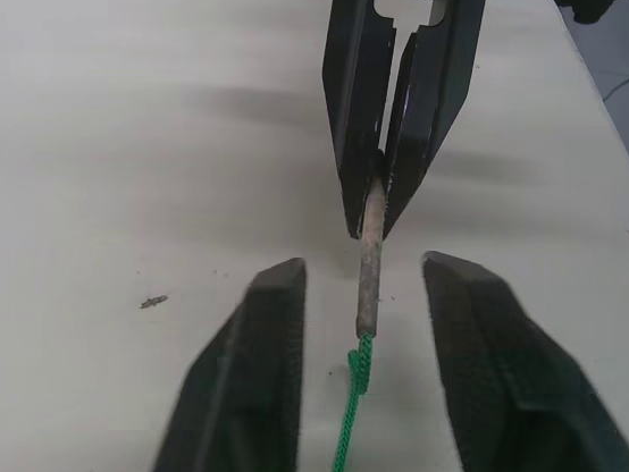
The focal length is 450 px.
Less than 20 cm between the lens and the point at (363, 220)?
yes
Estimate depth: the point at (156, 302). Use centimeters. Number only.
12.5
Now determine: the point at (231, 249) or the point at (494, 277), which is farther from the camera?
point at (231, 249)
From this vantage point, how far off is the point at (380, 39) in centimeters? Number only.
9.6
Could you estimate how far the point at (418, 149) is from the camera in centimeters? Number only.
10.1
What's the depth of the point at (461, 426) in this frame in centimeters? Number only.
7.4
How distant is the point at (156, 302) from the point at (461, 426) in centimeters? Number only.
8.6
